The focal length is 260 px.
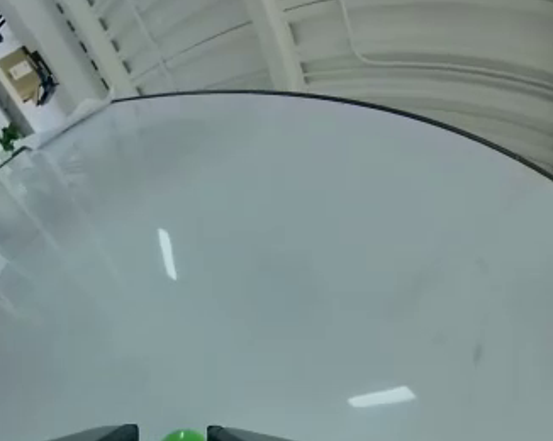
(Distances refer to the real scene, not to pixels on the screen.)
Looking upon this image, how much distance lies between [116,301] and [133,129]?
0.414m

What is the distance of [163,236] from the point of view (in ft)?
0.735

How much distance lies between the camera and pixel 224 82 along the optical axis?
1984 mm

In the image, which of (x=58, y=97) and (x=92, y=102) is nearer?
(x=92, y=102)

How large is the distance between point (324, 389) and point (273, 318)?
55 millimetres

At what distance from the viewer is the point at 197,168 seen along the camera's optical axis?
315 mm

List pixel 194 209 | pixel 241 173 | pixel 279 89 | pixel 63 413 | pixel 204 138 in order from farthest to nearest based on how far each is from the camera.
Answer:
1. pixel 279 89
2. pixel 204 138
3. pixel 241 173
4. pixel 194 209
5. pixel 63 413

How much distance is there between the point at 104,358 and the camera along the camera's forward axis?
0.130 metres

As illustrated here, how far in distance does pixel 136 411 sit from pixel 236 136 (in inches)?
14.17

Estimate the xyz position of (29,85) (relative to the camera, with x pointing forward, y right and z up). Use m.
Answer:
(1.447, -1.803, 1.297)

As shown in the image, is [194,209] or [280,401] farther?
[194,209]

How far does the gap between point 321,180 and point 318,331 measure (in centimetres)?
16.8

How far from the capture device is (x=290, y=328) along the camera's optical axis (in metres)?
0.158

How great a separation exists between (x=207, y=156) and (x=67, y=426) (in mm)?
331

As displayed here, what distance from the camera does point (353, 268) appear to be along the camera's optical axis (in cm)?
19.7

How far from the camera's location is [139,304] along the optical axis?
0.166 metres

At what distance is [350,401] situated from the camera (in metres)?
0.125

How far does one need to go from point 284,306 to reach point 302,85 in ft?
5.971

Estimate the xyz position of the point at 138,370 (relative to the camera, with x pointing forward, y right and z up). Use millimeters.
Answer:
(127, -84, -95)

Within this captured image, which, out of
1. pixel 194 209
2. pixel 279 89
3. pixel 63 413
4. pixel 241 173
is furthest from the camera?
pixel 279 89

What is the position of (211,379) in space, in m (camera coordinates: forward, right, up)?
(0.128, -0.033, -0.092)

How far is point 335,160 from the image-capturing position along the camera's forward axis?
0.319 m

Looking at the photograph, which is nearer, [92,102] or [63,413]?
[63,413]
